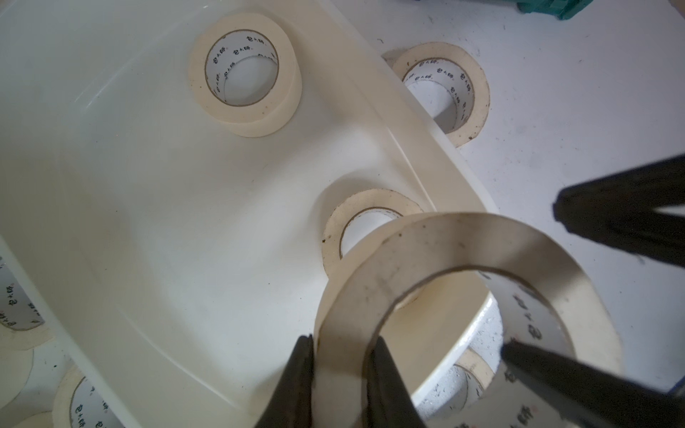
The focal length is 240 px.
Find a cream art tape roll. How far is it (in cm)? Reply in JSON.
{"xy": [243, 36], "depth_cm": 26.5}
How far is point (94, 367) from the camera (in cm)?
18.2
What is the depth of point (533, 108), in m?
0.283
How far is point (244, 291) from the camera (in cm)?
27.1
